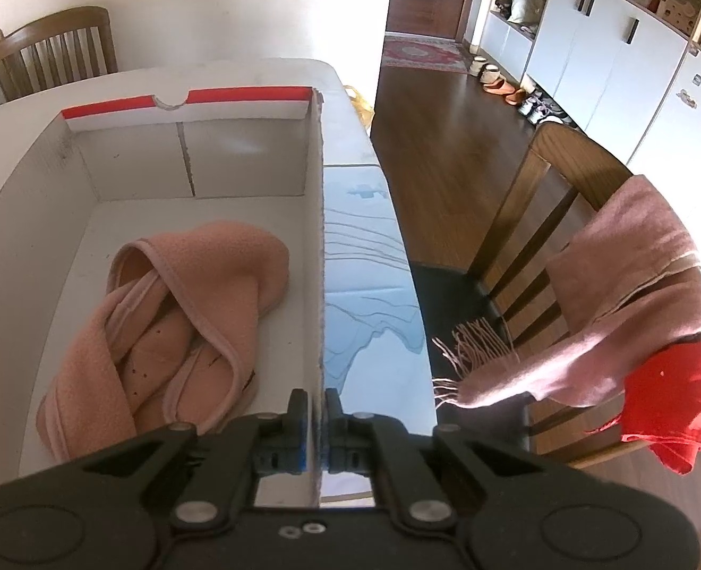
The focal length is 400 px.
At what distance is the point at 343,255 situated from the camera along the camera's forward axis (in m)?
0.312

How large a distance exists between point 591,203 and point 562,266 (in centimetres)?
9.9

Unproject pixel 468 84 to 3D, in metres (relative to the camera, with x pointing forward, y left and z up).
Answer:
(2.206, -0.761, 1.269)

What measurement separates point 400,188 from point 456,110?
0.835 meters

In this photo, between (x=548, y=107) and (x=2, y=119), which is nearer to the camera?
(x=2, y=119)

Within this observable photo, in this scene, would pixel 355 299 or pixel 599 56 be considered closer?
pixel 355 299

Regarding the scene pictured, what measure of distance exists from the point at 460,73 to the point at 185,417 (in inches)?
106.01

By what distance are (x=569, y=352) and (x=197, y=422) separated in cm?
43.1

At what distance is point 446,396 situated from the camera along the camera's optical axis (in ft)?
1.887

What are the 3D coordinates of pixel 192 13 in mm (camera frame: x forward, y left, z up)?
(940, 461, 851)

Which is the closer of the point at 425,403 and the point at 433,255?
the point at 425,403

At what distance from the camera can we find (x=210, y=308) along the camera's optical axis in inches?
9.20

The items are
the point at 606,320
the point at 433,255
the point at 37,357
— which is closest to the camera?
the point at 37,357

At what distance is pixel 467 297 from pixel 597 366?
31.1 centimetres

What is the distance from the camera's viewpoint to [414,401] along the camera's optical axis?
9.83 inches

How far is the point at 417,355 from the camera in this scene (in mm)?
269

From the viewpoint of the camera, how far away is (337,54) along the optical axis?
117.1cm

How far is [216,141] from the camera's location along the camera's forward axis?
286mm

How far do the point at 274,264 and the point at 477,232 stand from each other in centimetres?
127.8

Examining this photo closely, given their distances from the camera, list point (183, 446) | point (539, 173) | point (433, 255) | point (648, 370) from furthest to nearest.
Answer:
point (433, 255) → point (539, 173) → point (648, 370) → point (183, 446)

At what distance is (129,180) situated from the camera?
0.999 feet

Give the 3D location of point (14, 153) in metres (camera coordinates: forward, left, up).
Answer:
(0.367, 0.444, 0.188)

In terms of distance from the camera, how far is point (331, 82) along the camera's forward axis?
1.581 feet
